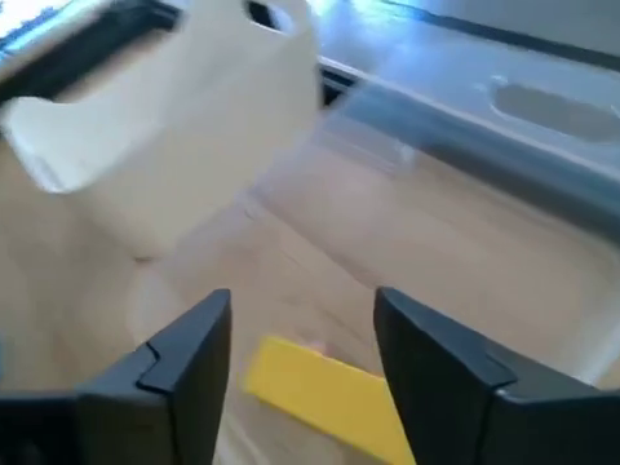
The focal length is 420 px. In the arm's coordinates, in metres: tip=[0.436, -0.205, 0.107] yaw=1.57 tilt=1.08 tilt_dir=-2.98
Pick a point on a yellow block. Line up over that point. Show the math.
Yellow block: at (335, 395)
Spot straight below the gripper: (354, 411)
Offset right in the image ≈ -0.008 m
Offset up in the image ≈ 0.007 m
Image right, in the arm's axes = (cos(yaw), sin(yaw)) = (cos(1.57), sin(1.57)) = (0.001, 1.000)
Image up, in the arm's axes = (-sin(yaw), cos(yaw)) = (-1.000, 0.001)
Move = offset right × image right + offset up × image up = -0.008 × (0.001, 1.000) + 0.007 × (-1.000, 0.001) = (-0.007, -0.008) m
New position = tip + move = (0.436, -0.205) + (-0.007, -0.008) = (0.429, -0.213) m
Distance to move = √((-0.007)² + (-0.008)²) = 0.011 m
Lined up before moving (within 0.02 m)? 0.011 < 0.02, so yes
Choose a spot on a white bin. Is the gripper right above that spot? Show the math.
White bin: at (151, 149)
Spot straight below the gripper: (354, 411)
Offset right in the image ≈ -0.084 m
Offset up in the image ≈ 0.125 m
Image right, in the arm's axes = (cos(yaw), sin(yaw)) = (cos(1.57), sin(1.57)) = (0.001, 1.000)
Image up, in the arm's axes = (-sin(yaw), cos(yaw)) = (-1.000, 0.001)
Move = offset right × image right + offset up × image up = -0.084 × (0.001, 1.000) + 0.125 × (-1.000, 0.001) = (-0.125, -0.084) m
New position = tip + move = (0.436, -0.205) + (-0.125, -0.084) = (0.311, -0.289) m
Distance to move = √((-0.125)² + (-0.084)²) = 0.151 m
Lined up (within 0.02 m)? 0.151 ≥ 0.02, so no
